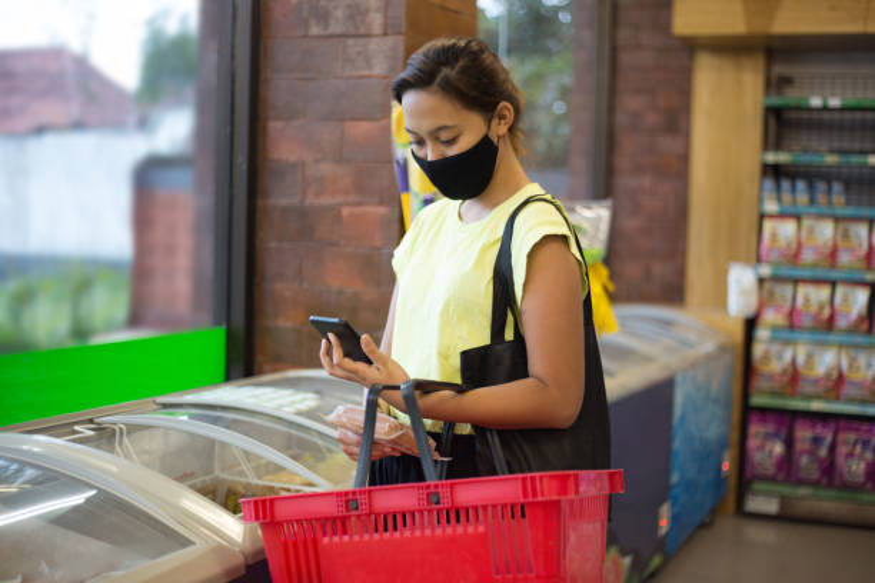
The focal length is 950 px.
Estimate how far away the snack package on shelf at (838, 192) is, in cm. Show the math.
Opposite edges: (837, 180), (838, 207)
Actual size: about 13.3 cm
Apparent size = sqrt((838 - 837)^2 + (207 - 180)^2) = 27 px
Depth = focal length * actual size / apparent size = 950 * 13.3 / 27 = 468.0 cm
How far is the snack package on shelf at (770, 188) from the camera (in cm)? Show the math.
Opposite edges: (769, 174), (769, 206)
Actual size: about 15.9 cm
Apparent size = 206 - 174 = 32 px
Depth = focal length * actual size / apparent size = 950 * 15.9 / 32 = 472.0 cm
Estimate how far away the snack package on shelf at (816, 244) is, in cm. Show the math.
Opposite edges: (816, 216), (816, 266)
Actual size: about 24.7 cm
Apparent size = 266 - 216 = 50 px
Depth = focal length * actual size / apparent size = 950 * 24.7 / 50 = 469.3 cm
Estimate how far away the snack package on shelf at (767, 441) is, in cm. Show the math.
Opposite edges: (769, 410), (765, 480)
Actual size: about 35.5 cm
Apparent size = sqrt((769 - 765)^2 + (480 - 410)^2) = 70 px
Depth = focal length * actual size / apparent size = 950 * 35.5 / 70 = 481.8 cm
